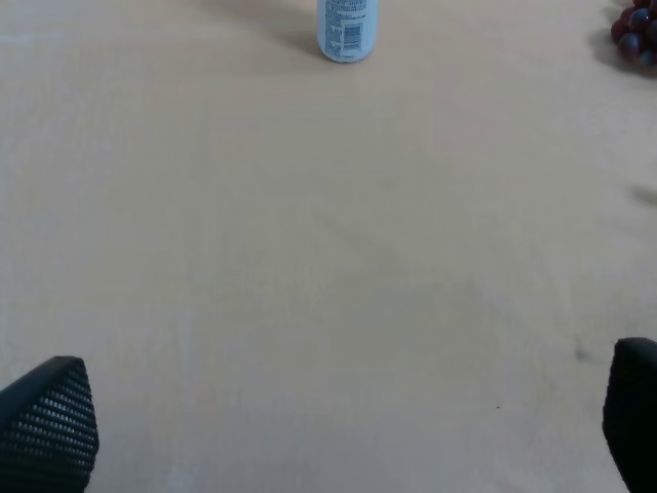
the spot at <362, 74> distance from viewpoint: 0.51 m
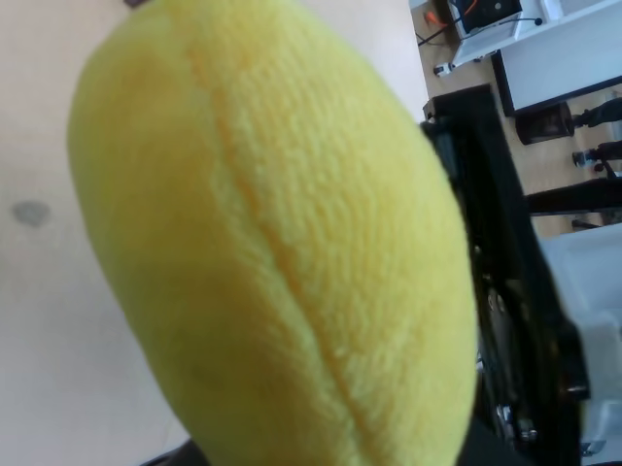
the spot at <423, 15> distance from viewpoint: 2.87 m
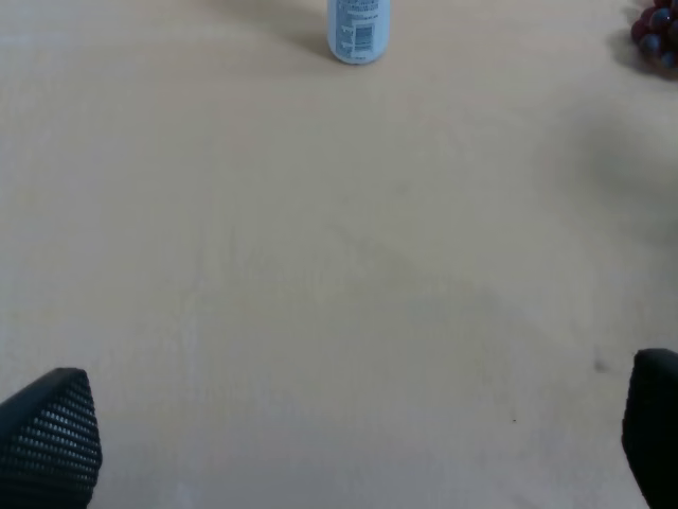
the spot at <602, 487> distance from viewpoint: 0.34 m
